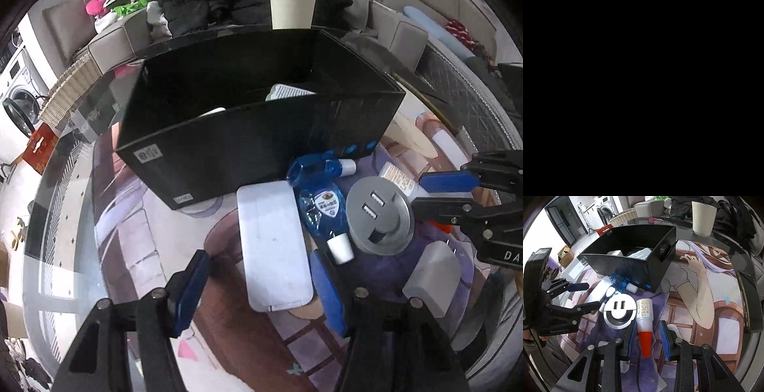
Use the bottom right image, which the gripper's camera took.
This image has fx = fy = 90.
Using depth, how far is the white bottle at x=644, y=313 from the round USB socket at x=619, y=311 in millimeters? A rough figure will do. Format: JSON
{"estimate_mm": 40}
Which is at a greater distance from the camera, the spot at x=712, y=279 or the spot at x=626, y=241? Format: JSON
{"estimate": "spot at x=626, y=241"}
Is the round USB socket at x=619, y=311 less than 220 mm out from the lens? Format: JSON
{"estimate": true}
